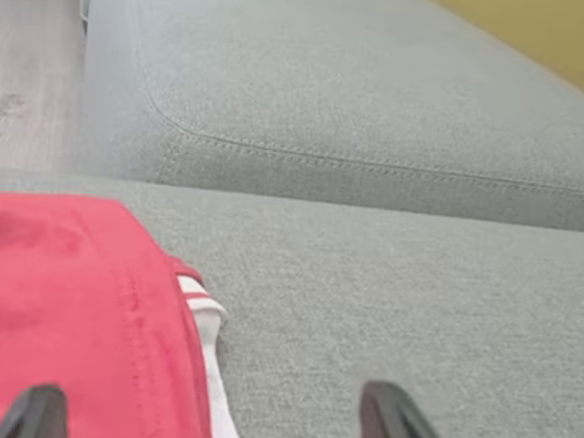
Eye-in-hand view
### Which is further into the scene, the spot at (179, 369) or the spot at (361, 20)? Answer in a sentence.
The farther one is the spot at (361, 20).

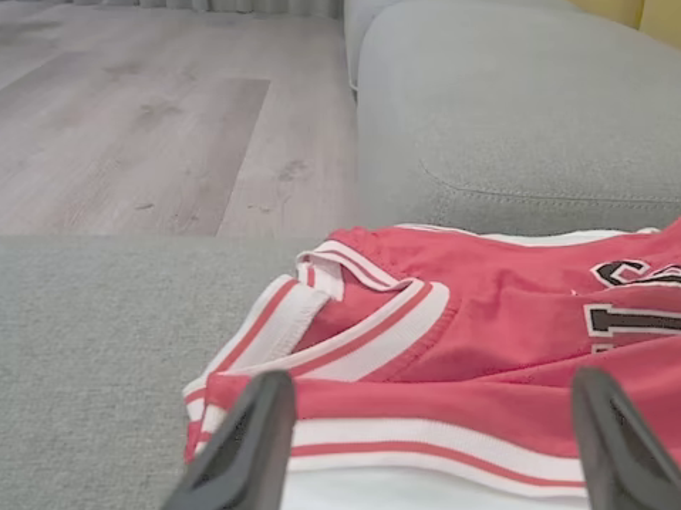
### Which is further into the scene, the spot at (273, 68) or the spot at (105, 262)? Answer in a sentence.
The farther one is the spot at (273, 68).

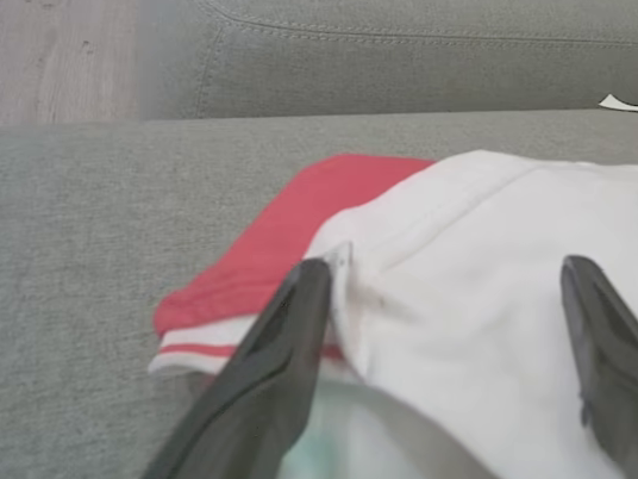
### Which is further into the scene, the spot at (169, 279) or the spot at (561, 241)? Answer in a sentence.
The farther one is the spot at (169, 279).

